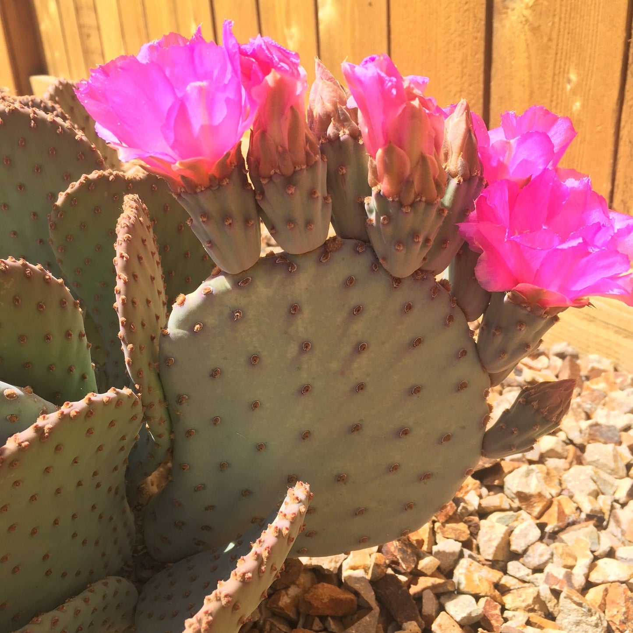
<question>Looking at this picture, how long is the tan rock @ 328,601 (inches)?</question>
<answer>1.2 in</answer>
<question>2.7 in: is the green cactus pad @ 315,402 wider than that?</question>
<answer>yes</answer>
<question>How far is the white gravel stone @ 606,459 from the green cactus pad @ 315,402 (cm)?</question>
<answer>31.0 cm</answer>
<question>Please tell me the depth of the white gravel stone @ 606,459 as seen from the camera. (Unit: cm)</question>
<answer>69.6 cm</answer>
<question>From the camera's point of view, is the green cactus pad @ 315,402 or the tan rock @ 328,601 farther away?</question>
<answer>the tan rock</answer>
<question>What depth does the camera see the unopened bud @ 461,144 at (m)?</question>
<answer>0.436 m</answer>
